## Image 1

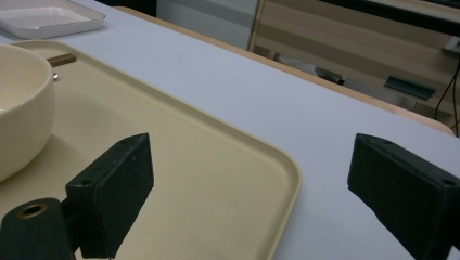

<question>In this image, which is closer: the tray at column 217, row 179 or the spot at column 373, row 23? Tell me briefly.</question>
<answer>Pretty sure it's the tray at column 217, row 179.</answer>
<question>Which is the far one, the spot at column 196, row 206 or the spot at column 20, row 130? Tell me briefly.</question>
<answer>The more distant is the spot at column 196, row 206.</answer>
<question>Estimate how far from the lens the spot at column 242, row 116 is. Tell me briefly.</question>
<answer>Roughly 282 mm.</answer>
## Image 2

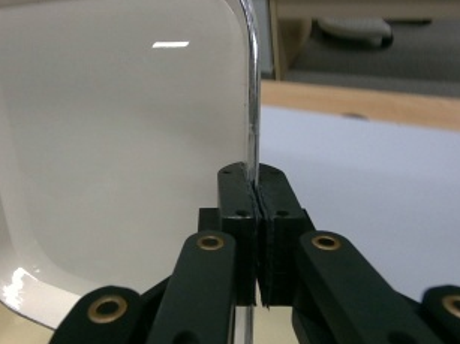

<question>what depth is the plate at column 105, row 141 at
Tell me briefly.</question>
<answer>About 169 mm from the camera.</answer>
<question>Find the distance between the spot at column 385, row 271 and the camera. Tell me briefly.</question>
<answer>Roughly 267 mm from the viewpoint.</answer>
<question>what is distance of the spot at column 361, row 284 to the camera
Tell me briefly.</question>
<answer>Its depth is about 58 mm.</answer>
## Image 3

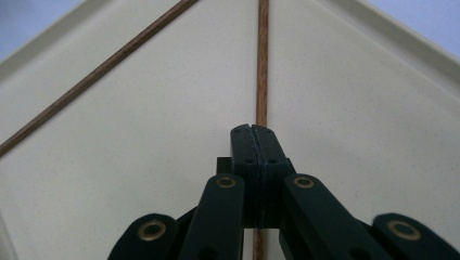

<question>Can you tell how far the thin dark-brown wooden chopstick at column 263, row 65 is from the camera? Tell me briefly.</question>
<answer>Roughly 153 mm from the viewpoint.</answer>
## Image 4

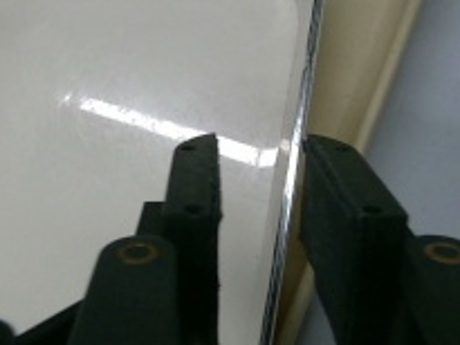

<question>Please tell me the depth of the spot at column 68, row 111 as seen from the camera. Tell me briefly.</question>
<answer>The spot at column 68, row 111 sits about 162 mm away.</answer>
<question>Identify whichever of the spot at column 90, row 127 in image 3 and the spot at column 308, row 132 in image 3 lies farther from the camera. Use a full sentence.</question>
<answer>The spot at column 90, row 127 in image 3 sits farther back.</answer>
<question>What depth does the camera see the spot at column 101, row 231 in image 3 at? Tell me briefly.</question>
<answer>About 137 mm from the camera.</answer>
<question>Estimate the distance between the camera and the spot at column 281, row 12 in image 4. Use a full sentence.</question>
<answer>The spot at column 281, row 12 in image 4 sits about 142 mm away.</answer>
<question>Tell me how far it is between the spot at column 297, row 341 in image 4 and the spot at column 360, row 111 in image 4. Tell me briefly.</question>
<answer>~62 mm</answer>
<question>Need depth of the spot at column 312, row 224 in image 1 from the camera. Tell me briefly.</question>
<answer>It's about 181 mm away.</answer>
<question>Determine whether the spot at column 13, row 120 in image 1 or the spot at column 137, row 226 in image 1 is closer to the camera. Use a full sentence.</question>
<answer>That would be the spot at column 13, row 120 in image 1.</answer>
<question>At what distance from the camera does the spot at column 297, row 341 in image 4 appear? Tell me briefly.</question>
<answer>Estimated at 120 mm.</answer>
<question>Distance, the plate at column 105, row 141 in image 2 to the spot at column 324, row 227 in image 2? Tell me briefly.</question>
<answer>About 214 mm.</answer>
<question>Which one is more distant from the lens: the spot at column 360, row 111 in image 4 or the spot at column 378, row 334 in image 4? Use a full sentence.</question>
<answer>I'd go with the spot at column 360, row 111 in image 4.</answer>
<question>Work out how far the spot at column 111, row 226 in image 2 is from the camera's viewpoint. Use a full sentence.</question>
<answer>The camera is 179 mm from the spot at column 111, row 226 in image 2.</answer>
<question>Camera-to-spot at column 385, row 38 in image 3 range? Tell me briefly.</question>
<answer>143 mm, roughly.</answer>
